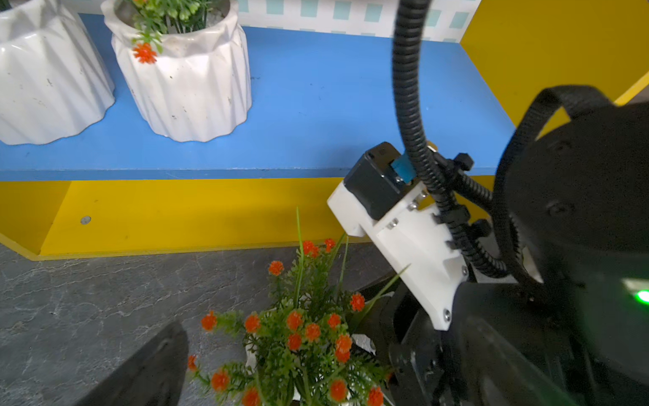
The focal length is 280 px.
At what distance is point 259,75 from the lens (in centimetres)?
27.5

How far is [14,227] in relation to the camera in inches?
10.15

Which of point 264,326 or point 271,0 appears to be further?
point 271,0

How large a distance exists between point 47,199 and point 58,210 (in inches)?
0.78

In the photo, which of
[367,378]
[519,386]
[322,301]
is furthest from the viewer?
[322,301]

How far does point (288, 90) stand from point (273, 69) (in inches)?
1.36

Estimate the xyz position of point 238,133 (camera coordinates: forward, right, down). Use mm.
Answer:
(234, -72, -55)

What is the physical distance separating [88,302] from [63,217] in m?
0.096

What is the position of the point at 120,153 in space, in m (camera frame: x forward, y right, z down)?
(0.208, -0.153, -0.036)

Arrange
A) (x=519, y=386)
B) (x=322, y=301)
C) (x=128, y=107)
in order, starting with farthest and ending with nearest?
(x=128, y=107) > (x=322, y=301) > (x=519, y=386)

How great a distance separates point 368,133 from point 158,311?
26.2 centimetres

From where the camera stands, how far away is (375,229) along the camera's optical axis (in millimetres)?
149

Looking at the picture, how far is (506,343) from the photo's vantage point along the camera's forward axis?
0.079 metres

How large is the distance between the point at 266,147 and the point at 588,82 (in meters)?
0.264

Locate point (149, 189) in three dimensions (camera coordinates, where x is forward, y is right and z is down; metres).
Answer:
(0.339, -0.210, -0.017)

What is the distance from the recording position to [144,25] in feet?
0.478

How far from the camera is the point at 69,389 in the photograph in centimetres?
25.1

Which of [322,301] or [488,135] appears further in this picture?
[488,135]

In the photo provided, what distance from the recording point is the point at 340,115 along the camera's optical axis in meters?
0.263

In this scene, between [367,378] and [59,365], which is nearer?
[367,378]

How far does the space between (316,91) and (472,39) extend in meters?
0.225

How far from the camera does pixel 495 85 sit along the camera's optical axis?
0.315m

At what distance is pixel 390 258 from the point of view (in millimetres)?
149
